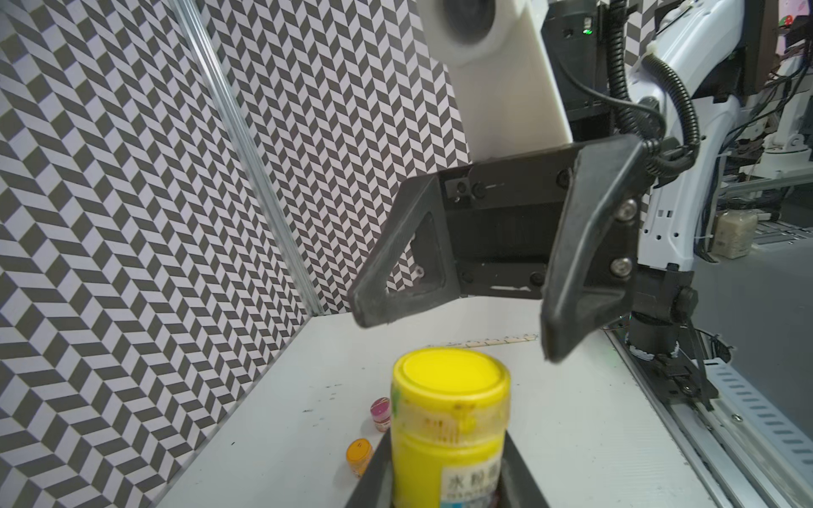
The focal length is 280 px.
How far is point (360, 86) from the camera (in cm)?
60.4
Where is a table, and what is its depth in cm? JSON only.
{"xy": [571, 418], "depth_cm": 38.8}
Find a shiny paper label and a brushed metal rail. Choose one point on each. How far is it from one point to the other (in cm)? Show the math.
Shiny paper label: at (473, 482), depth ≈ 7.1 cm
Brushed metal rail: at (245, 144), depth ≈ 64.9 cm
Gap across the image ≈ 54.4 cm
Depth gap = 64.9 − 7.1 = 57.8 cm
Straight-line distance = √(gap across the image² + depth gap²) = √(54.4² + 57.8²) = 79.4 cm
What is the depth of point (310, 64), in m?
0.597
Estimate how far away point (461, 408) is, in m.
0.069
